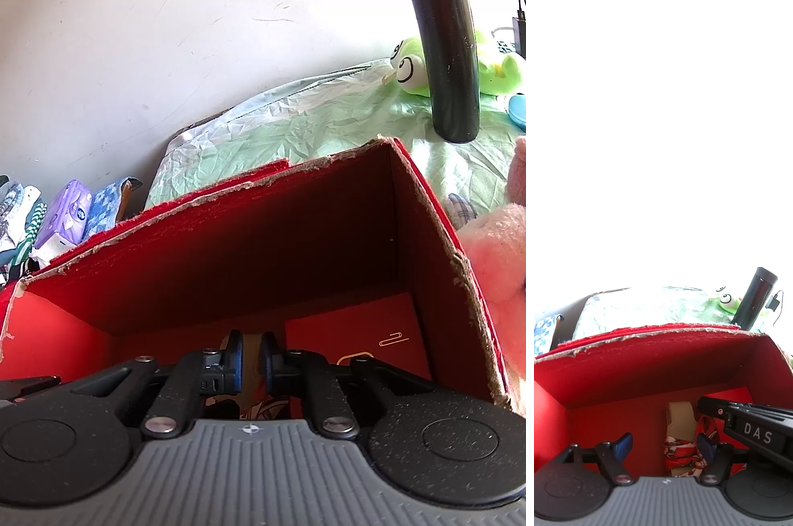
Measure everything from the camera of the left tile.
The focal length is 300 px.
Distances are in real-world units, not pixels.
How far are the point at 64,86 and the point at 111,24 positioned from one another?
0.17 m

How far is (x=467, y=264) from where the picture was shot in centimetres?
7.7

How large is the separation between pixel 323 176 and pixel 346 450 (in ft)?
0.38

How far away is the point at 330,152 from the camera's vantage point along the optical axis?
0.32 m

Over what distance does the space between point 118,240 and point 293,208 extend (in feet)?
0.33

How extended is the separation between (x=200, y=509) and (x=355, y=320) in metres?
0.15

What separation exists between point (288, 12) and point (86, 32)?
34.9cm

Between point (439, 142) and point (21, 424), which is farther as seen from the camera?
point (439, 142)

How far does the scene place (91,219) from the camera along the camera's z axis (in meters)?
0.50

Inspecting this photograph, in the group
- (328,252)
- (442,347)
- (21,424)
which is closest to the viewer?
(21,424)

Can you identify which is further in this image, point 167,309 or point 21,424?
point 167,309

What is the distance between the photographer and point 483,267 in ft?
0.46

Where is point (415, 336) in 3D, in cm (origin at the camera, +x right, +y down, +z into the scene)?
(8.5, 4.1, 15.0)

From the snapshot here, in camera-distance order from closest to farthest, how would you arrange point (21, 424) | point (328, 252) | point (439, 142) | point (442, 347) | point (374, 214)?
point (21, 424), point (442, 347), point (374, 214), point (328, 252), point (439, 142)

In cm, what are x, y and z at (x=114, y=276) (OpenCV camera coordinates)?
(-10.4, 0.9, 19.4)

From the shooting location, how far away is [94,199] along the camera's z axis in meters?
0.55

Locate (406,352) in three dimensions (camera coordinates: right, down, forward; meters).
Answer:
(0.079, 0.049, 0.148)

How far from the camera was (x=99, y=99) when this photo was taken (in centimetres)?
46.7

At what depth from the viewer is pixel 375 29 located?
1.198 feet

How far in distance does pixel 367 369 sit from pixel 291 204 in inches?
3.65

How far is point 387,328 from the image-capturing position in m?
0.16

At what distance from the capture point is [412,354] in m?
0.14

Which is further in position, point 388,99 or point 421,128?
point 388,99
